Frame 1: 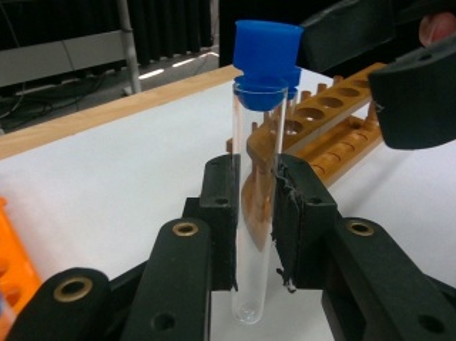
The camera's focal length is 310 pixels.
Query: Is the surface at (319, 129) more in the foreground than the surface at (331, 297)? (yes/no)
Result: no
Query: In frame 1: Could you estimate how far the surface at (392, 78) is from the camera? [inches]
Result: about 3.8 inches
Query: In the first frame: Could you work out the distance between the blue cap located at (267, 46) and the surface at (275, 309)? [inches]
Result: about 7.4 inches
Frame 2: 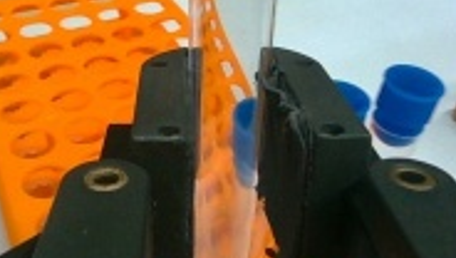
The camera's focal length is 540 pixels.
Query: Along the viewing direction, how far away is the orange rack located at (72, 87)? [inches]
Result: about 9.7 inches
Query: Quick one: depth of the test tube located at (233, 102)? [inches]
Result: about 3.1 inches
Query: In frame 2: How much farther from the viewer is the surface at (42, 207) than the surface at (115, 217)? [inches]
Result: about 5.0 inches
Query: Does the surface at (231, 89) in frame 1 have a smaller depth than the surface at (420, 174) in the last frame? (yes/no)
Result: no
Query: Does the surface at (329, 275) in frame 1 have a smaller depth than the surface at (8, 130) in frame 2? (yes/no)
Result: yes
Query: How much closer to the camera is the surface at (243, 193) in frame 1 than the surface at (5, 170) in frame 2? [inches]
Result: 4.8 inches
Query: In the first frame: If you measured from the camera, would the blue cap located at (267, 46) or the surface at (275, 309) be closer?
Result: the blue cap located at (267, 46)
